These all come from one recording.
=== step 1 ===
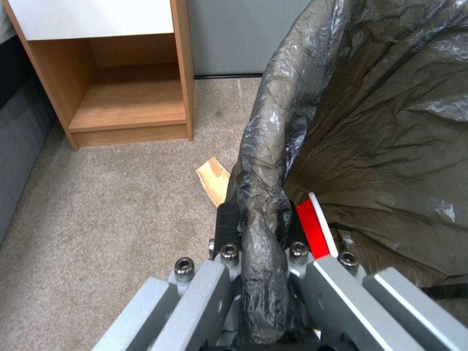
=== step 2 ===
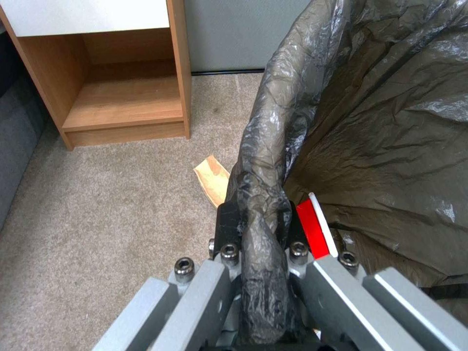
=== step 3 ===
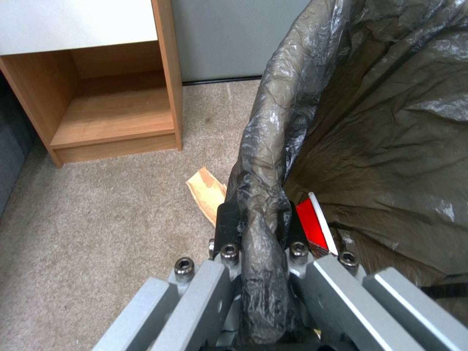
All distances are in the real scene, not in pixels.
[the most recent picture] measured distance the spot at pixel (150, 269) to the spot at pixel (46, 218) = 32.6cm
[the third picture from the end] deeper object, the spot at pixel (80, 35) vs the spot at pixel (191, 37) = the spot at pixel (191, 37)
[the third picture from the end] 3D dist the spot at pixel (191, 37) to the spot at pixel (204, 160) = 40.4cm
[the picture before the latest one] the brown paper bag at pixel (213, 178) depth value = 64.0cm
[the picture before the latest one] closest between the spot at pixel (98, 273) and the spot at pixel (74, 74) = the spot at pixel (98, 273)
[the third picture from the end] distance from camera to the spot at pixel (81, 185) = 69.3cm
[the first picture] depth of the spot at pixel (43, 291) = 53.0cm
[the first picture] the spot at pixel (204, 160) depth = 75.2cm
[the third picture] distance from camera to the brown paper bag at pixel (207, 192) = 62.9cm
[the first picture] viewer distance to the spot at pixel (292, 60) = 13.9cm
